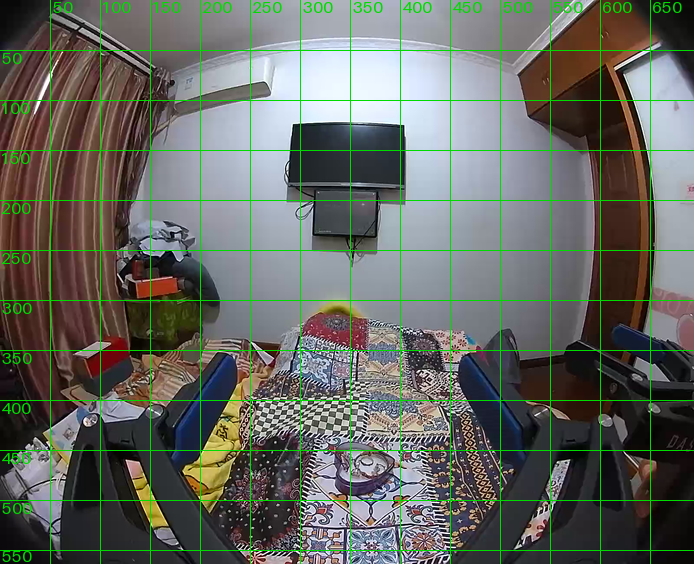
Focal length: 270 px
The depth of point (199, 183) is five feet.
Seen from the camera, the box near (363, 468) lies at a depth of one foot.
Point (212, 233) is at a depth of six feet.
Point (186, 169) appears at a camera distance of five feet.
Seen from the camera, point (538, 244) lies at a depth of five feet.
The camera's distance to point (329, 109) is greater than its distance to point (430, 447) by four feet.
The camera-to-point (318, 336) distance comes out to three feet.
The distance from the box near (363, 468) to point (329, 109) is six feet.
